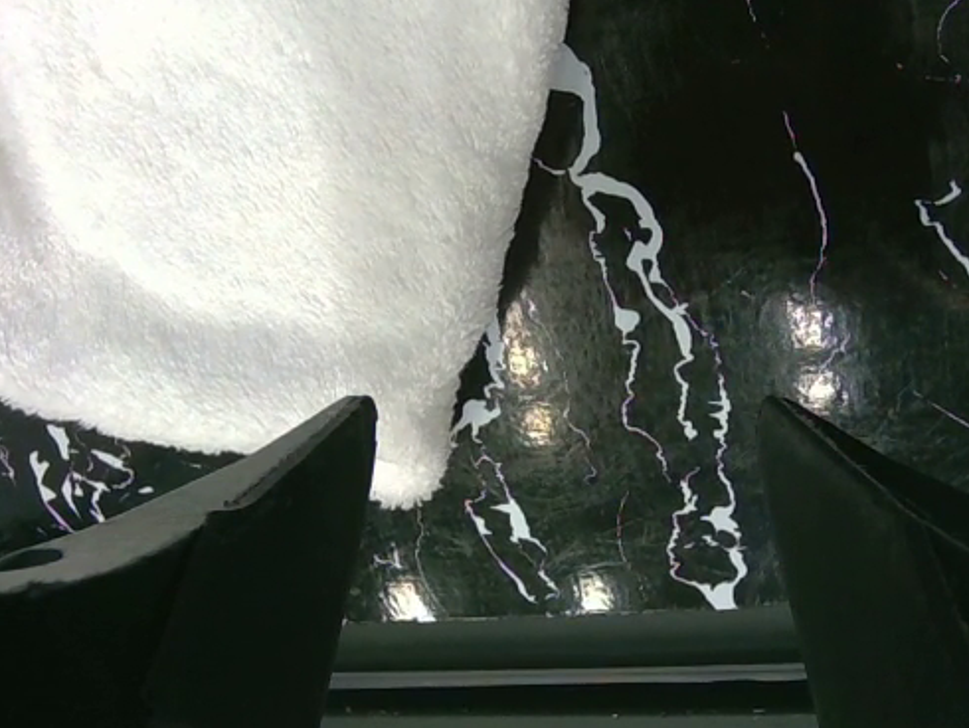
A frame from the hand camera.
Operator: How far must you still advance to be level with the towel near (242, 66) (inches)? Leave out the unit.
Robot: 3.9
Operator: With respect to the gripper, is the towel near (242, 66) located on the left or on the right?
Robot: left
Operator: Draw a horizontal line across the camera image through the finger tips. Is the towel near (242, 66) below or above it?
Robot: above
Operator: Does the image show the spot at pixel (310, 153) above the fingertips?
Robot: yes
